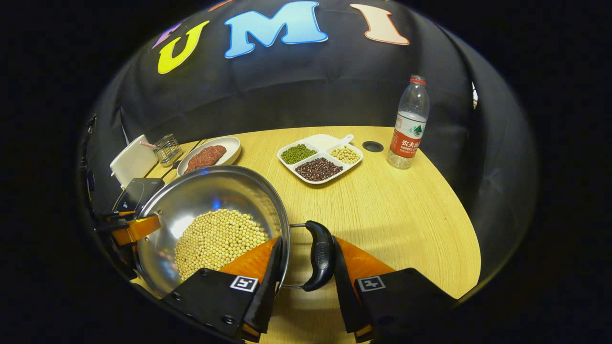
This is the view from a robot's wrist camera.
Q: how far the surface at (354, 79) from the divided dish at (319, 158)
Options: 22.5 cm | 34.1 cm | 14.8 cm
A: 34.1 cm
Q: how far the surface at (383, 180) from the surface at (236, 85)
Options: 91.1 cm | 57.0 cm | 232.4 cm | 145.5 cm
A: 57.0 cm
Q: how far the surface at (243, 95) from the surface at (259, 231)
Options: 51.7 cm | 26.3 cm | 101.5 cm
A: 51.7 cm
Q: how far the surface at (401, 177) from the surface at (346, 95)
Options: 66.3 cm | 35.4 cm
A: 35.4 cm
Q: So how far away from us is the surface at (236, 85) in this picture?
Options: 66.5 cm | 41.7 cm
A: 41.7 cm
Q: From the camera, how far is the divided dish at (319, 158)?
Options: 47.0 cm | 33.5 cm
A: 33.5 cm
